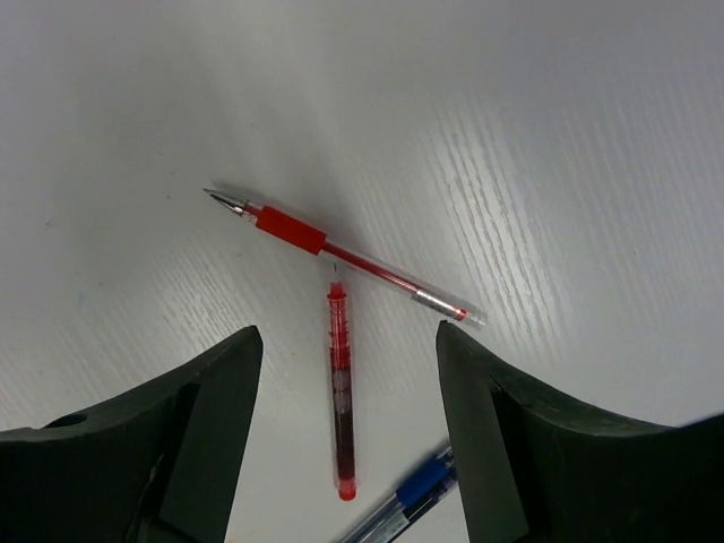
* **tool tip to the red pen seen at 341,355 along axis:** 0.9 in
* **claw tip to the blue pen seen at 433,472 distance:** 4.7 in
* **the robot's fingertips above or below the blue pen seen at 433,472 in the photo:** Above
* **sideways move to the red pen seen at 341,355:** Left 0.2 in
